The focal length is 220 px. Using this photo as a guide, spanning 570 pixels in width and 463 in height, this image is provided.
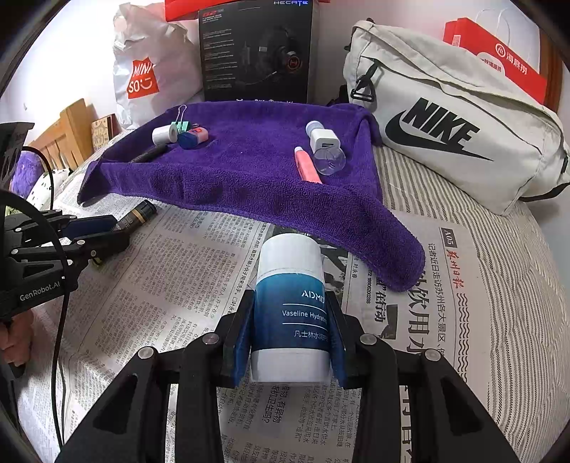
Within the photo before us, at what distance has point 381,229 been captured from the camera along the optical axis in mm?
126

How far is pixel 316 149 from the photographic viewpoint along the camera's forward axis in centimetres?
21.5

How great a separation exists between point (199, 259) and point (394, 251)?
0.129 m

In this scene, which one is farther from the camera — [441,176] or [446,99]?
[441,176]

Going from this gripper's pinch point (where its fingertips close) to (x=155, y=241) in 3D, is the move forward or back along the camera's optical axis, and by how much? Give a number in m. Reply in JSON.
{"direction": "forward", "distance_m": 0.024}

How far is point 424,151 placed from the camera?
22.2cm

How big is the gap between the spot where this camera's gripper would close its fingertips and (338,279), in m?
0.034

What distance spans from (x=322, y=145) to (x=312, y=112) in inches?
4.01

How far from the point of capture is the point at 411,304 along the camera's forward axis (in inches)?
4.76

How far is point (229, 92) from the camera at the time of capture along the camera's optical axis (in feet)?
1.098

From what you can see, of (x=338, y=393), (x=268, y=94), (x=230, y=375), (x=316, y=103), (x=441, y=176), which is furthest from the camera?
(x=316, y=103)

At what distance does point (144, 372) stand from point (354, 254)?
137 millimetres

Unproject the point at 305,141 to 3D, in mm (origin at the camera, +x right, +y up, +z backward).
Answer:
(20, 125, -253)

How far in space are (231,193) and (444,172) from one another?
257 millimetres

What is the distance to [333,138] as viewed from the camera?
0.678 feet

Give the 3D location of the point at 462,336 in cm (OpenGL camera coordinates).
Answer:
(11.4, -6.3, -10.1)

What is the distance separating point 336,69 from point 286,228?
39.1 centimetres

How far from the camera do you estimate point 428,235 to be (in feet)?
0.502

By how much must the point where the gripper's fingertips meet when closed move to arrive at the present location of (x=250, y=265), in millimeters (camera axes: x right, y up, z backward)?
(-27, 21, -13)

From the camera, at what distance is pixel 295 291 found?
9.4cm

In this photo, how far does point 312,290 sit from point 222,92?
41.6 centimetres

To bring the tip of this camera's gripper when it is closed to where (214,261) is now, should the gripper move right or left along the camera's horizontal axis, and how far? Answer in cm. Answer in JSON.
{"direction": "left", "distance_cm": 5.2}

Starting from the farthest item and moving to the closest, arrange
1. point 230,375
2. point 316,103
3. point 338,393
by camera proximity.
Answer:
point 316,103
point 338,393
point 230,375

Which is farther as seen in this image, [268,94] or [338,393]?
[268,94]

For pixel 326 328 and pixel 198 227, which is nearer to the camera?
pixel 326 328

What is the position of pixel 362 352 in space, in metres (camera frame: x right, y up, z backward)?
(0.027, -0.041, -0.071)

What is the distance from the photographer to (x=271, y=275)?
0.102 m
